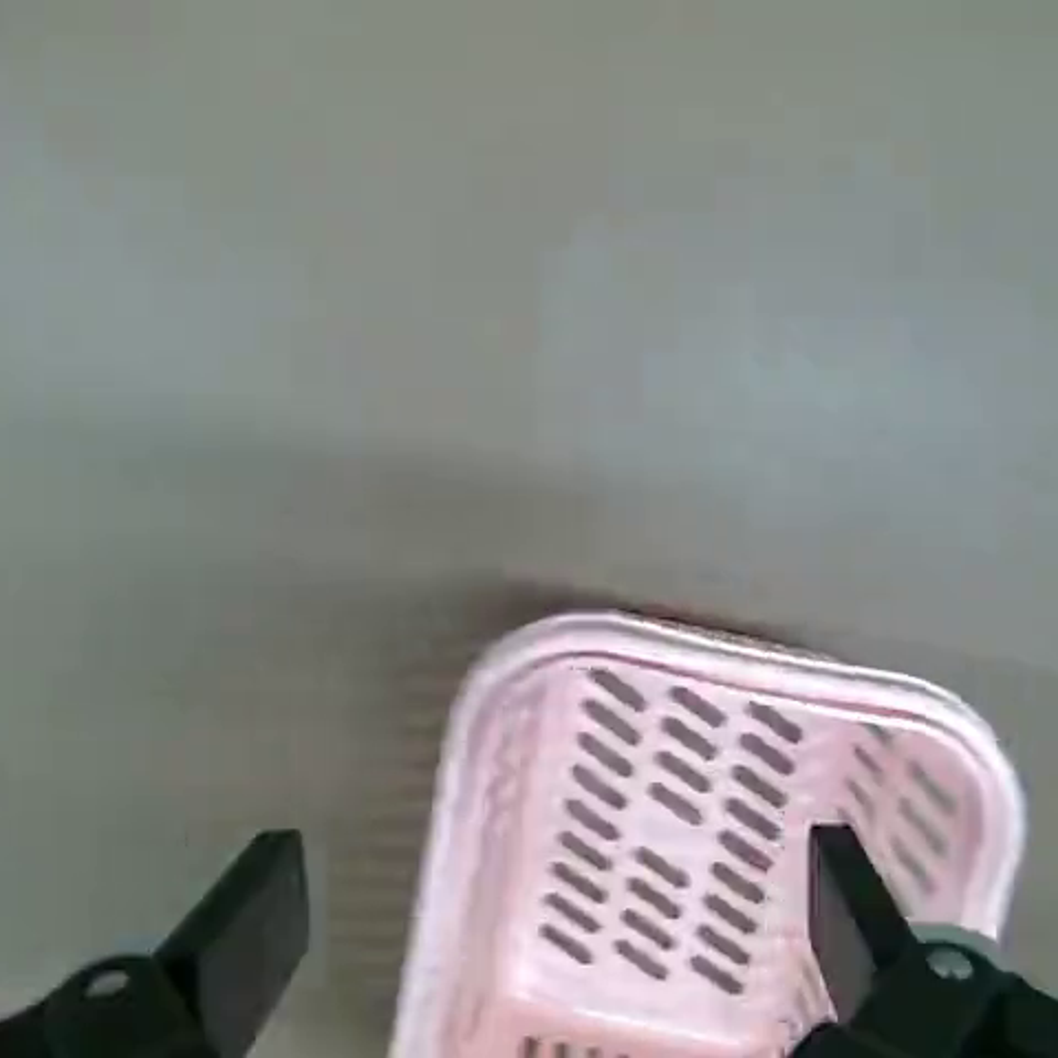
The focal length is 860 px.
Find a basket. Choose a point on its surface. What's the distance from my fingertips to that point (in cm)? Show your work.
Where the fingertips would meet: pixel (564, 832), depth ~ 15.6 cm
Basket: pixel (640, 772), depth ~ 44.7 cm
Ahead = object depth - fingertip depth = 44.7 - 15.6 = 29.1 cm
Right of the fingertips ~ 2.3 cm
Down from the fingertips ~ 7.1 cm
Straight-line distance = sqrt(ahead**2 + right**2 + down**2) = sqrt(29.1**2 + 2.3**2 + 7.1**2) = 30.0 cm
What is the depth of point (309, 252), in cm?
42.7
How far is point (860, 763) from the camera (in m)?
0.41
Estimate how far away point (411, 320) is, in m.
0.43
